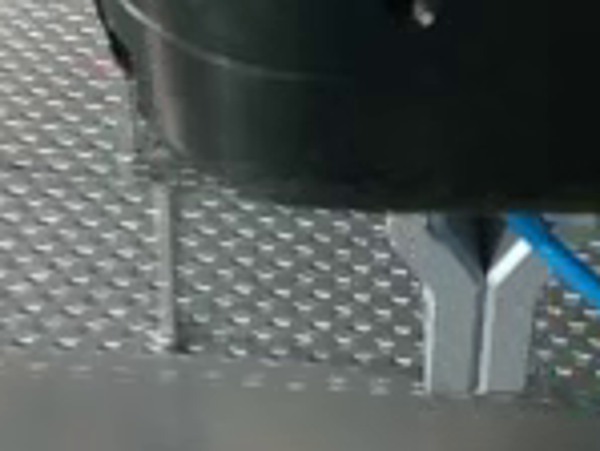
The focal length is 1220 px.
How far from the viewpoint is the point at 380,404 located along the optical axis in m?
0.572

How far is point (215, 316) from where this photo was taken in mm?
605

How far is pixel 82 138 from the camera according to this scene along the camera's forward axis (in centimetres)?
68.9

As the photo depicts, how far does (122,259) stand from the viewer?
628 millimetres

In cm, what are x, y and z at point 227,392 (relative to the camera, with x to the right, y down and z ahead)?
(-3.4, 7.8, 57.2)

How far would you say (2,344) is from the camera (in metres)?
0.584

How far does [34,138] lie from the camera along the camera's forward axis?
0.686m

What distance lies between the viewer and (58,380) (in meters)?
0.571

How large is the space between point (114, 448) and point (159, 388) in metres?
0.038

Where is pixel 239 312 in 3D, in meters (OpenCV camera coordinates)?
(-0.030, 0.043, 0.607)

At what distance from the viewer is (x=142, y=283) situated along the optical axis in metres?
0.617

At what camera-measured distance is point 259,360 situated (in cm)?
58.7

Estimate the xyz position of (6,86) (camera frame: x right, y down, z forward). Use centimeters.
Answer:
(-16.7, -7.9, 71.6)

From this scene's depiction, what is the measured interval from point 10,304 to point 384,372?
0.184 meters
